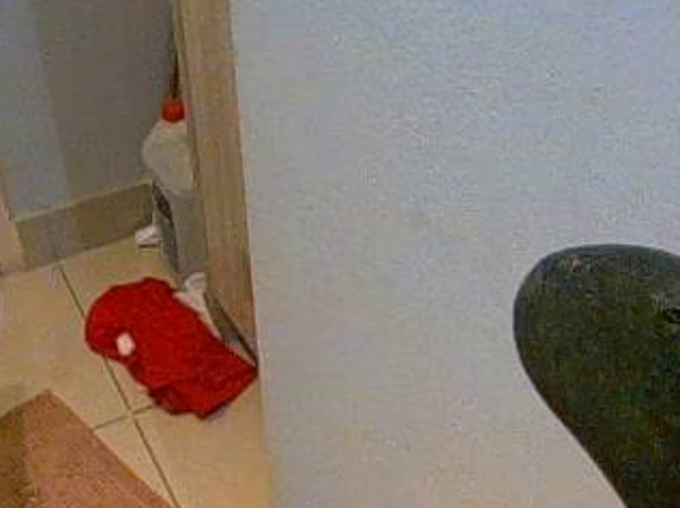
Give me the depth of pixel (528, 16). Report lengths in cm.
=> around 22.4 centimeters
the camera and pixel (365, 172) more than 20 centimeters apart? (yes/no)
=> yes
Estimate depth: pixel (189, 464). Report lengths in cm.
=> around 99.0 centimeters
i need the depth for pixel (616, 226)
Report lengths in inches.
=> around 8.8 inches
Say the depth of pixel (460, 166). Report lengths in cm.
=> around 27.0 centimeters
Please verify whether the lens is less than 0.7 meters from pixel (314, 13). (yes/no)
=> yes
